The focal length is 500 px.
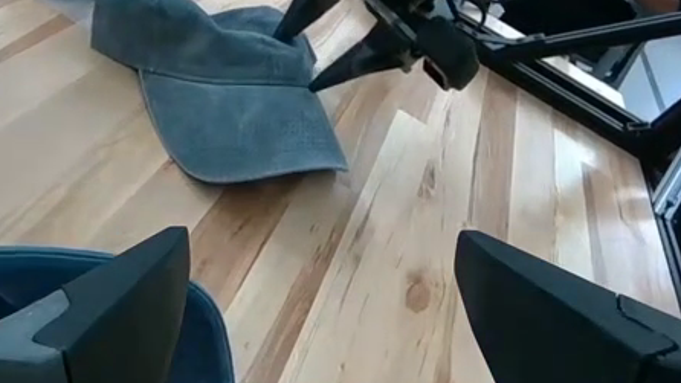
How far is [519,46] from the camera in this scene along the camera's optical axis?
650 mm

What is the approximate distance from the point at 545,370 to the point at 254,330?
0.723ft

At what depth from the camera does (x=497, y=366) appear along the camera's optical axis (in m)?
0.097

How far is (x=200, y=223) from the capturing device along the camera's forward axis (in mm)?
309

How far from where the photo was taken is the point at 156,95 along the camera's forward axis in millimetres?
349

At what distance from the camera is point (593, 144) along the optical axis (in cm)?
65.6

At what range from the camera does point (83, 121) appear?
0.316 meters

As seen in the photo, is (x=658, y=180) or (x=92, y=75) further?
(x=658, y=180)

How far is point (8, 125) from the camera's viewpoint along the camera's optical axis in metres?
0.286

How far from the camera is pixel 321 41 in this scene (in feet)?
1.719

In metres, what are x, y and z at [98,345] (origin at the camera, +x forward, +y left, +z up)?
(0.061, 0.031, -0.020)

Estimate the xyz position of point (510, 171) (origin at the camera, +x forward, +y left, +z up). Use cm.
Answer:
(52.2, -17.0, 2.1)

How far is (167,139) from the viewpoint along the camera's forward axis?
335 millimetres

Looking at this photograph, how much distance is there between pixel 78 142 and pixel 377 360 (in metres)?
0.234

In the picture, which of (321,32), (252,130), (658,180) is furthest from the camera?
(658,180)

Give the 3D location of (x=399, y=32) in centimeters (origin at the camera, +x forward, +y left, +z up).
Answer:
(34.6, -4.0, 11.1)

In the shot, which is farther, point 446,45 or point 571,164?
point 571,164

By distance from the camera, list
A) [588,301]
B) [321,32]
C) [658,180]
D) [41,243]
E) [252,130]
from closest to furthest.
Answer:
[588,301] → [41,243] → [252,130] → [321,32] → [658,180]

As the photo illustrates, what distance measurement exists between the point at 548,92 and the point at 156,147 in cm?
53.1

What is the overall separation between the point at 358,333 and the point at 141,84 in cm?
24.0

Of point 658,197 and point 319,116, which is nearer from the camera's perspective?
point 319,116

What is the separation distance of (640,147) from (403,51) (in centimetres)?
47.0

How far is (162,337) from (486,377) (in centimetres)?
29.7
